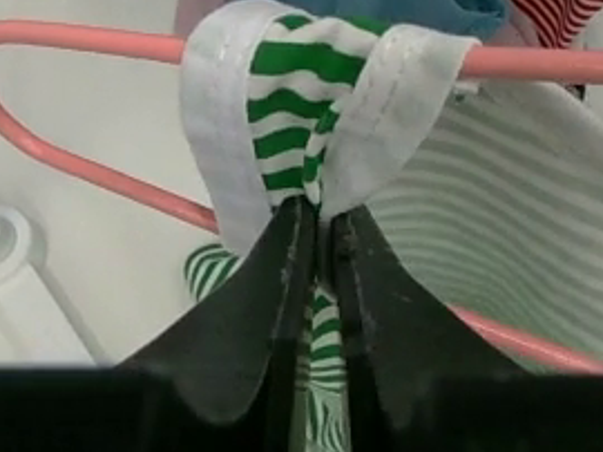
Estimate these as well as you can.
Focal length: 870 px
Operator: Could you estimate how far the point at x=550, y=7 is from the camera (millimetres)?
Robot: 547mm.
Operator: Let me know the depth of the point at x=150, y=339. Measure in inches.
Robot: Approximately 3.6in.
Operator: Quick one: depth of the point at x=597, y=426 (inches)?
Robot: The depth is 1.5in.
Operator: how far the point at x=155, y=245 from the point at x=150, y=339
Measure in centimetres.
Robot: Roughly 51.0cm in a straight line.
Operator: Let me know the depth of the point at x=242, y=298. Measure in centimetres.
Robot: About 10.3cm.
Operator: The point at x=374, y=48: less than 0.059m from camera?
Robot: No
